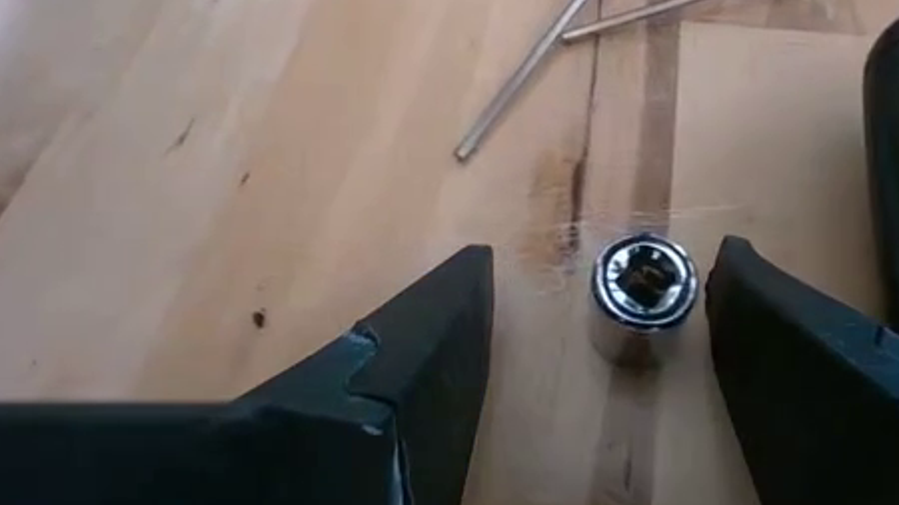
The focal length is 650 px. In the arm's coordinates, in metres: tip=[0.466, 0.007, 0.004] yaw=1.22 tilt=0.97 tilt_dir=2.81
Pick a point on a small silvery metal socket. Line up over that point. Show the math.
Small silvery metal socket: pixel (644, 272)
Spot straight below the gripper: (608, 274)
Error right in the picture ≈ 0.005 m
Error up in the picture ≈ -0.007 m
Picture right, in the arm's axes = (cos(yaw), sin(yaw)) = (cos(1.22), sin(1.22)) = (0.344, 0.939)
Picture up, in the arm's axes = (-sin(yaw), cos(yaw)) = (-0.939, 0.344)
Move = error right × picture right + error up × picture up = 0.005 × (0.344, 0.939) + (-0.007) × (-0.939, 0.344) = (0.008, 0.002) m
Target = tip + move = (0.466, 0.007) + (0.008, 0.002) = (0.474, 0.009) m
Length of the move = √(0.008² + 0.002²) = 0.008 m
Already lined up (within 0.02 m)? 0.008 < 0.02, so yes
